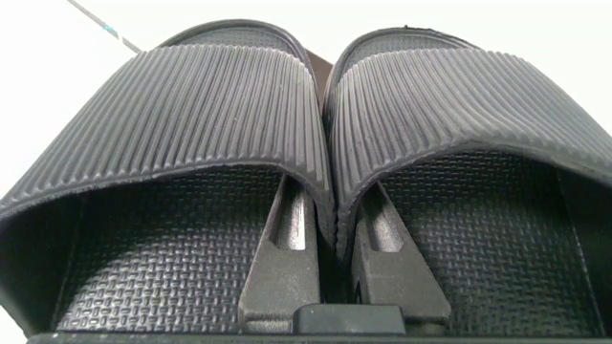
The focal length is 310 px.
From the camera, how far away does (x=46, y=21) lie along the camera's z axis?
1.537 meters

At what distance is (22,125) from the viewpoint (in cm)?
124.4

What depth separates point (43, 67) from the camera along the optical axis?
1399 millimetres

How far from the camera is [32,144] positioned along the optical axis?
1.205 metres

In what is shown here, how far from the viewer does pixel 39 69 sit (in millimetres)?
1392

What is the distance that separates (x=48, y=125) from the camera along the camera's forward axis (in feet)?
4.092

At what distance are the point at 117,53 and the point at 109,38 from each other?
116 mm

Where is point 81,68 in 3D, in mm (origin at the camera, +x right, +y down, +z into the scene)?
(-1001, -461, 1405)

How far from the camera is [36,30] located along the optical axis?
1506mm

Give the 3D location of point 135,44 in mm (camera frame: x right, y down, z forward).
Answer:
(-773, -577, 1429)

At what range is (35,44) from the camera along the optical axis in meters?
1.463

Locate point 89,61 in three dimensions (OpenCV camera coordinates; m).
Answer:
(-0.981, -0.498, 1.425)

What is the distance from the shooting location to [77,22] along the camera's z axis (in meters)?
1.543
